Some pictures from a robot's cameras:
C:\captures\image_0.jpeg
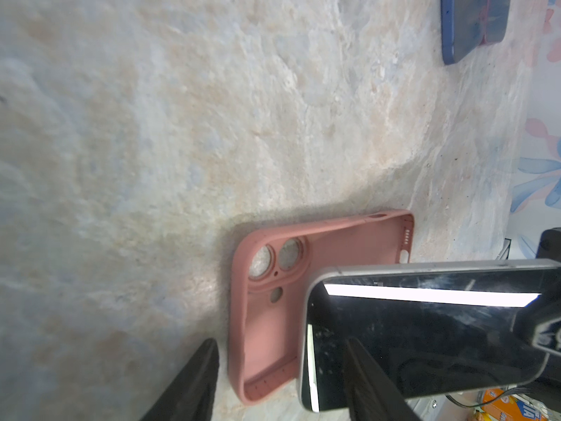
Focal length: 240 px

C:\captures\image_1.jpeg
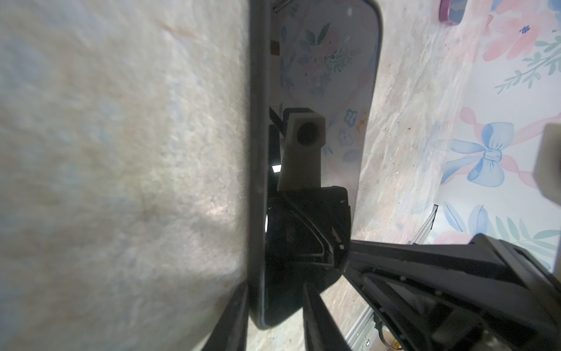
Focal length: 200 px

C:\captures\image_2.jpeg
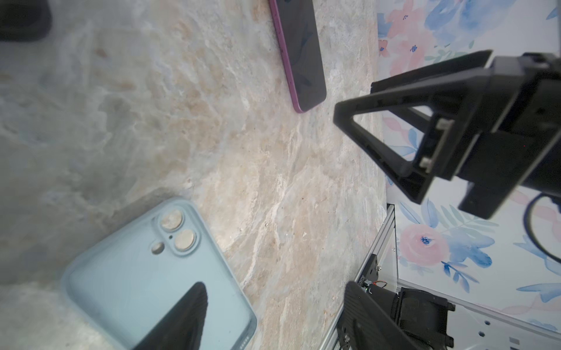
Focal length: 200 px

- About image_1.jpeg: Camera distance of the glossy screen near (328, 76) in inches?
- Approx. 3.8in.
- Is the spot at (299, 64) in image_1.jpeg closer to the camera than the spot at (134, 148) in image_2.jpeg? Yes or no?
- Yes.
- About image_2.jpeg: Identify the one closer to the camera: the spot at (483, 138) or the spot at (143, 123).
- The spot at (483, 138).
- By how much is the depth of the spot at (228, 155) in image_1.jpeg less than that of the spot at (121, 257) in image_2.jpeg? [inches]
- 1.8in.
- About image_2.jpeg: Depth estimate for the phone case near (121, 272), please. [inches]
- Approx. 4.7in.
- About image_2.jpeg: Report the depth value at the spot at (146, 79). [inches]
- Approx. 4.8in.
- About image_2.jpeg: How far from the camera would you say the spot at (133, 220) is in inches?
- Approx. 4.8in.
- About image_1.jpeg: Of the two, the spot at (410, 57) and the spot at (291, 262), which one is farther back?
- The spot at (410, 57).
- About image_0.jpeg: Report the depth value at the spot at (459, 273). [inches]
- Approx. 4.5in.
